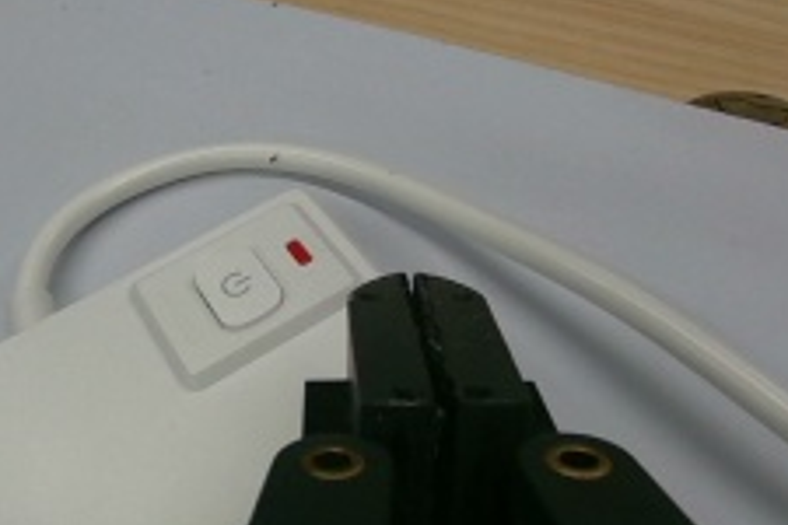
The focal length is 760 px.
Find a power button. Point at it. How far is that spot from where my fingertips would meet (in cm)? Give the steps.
Where the fingertips would meet: pixel (405, 334), depth ≈ 11.2 cm
Power button: pixel (239, 292), depth ≈ 14.4 cm
Ahead = object depth - fingertip depth = 14.4 - 11.2 = 3.2 cm
Right of the fingertips ≈ -2.9 cm
Down from the fingertips ≈ -0.6 cm
Total distance = √(ahead² + right² + down²) = √(3.2² + (-2.9)² + (-0.6)²) = 4.4 cm
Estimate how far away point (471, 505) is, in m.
0.077
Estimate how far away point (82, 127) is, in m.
0.216
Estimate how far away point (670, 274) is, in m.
0.169
